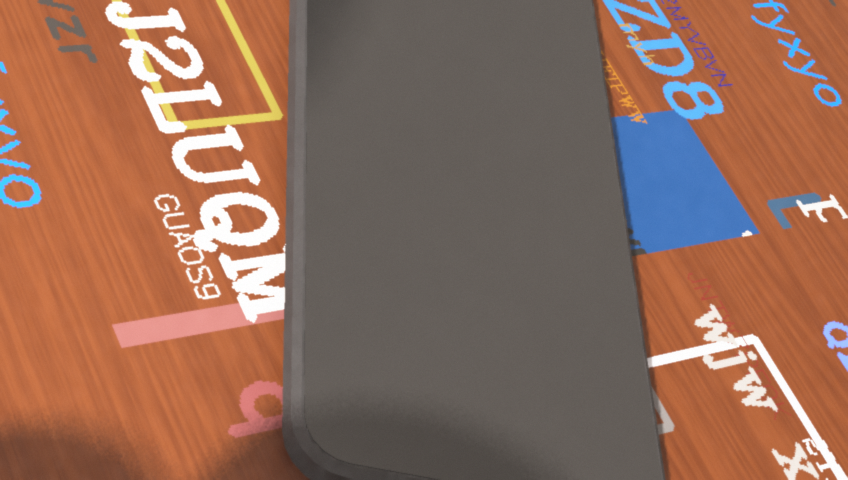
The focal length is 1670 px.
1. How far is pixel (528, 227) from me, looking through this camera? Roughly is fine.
353 millimetres
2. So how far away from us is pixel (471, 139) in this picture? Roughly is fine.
363 millimetres
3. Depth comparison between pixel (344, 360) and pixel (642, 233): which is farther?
pixel (642, 233)
